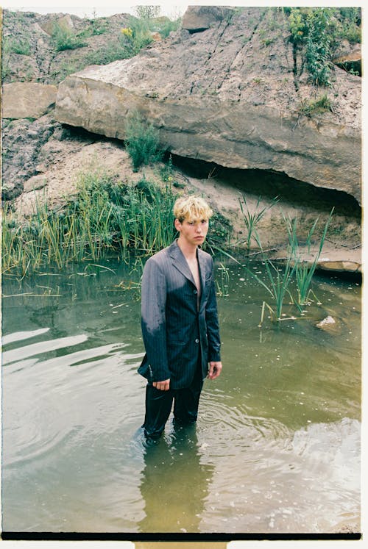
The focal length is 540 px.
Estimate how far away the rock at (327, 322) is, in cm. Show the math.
Edges: (318, 328), (333, 317)
Actual span ≈ 17.8 cm
Span in the image = √((333 - 318)² + (328 - 317)²) = 19 px
Distance = focal length × actual span / span in the image = 540 × 17.8 / 19 = 505.9 cm
